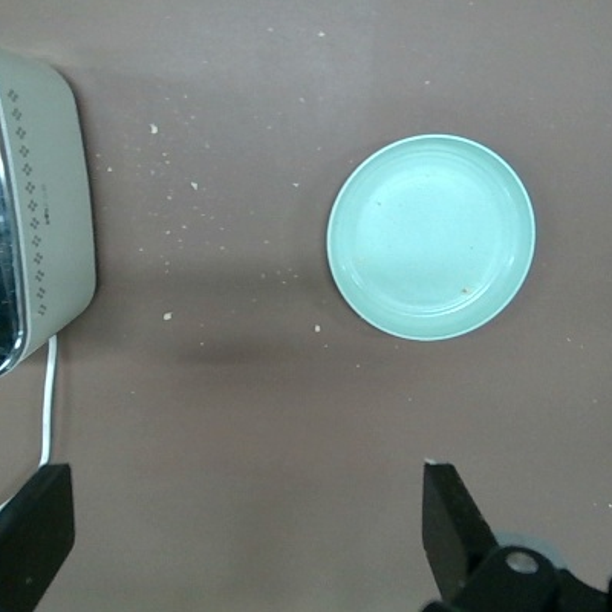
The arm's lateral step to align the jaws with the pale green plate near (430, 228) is 149 millimeters right.
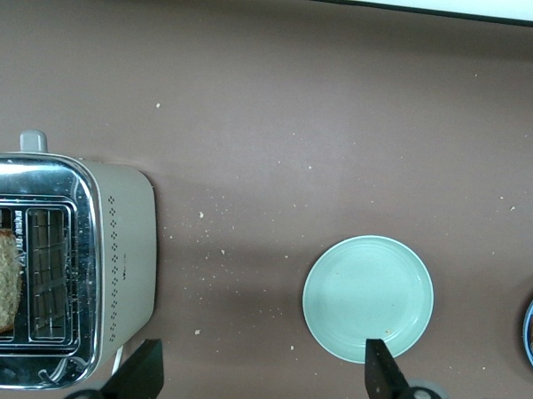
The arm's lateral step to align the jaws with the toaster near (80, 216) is 199 millimeters left.
